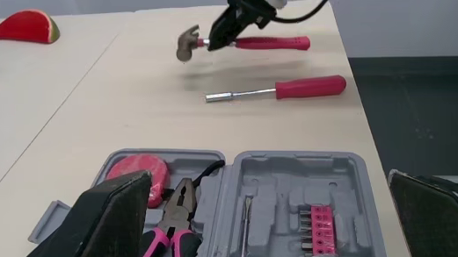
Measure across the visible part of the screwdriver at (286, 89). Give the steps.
Real size ≈ 17.3 cm
Edges: (205, 98), (345, 84)
Size in pixels = √((345 - 205)² + (98 - 84)²) = 141 px
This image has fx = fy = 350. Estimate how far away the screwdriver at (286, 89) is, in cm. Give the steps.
Depth = focal length × real size / size in pixels = 350 × 17.3 / 141 = 42.9 cm
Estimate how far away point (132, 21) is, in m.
0.674
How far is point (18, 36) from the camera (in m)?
0.642
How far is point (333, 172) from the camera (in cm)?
31.9
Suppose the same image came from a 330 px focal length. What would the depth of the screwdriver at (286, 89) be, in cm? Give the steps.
Depth = focal length × real size / size in pixels = 330 × 17.3 / 141 = 40.5 cm
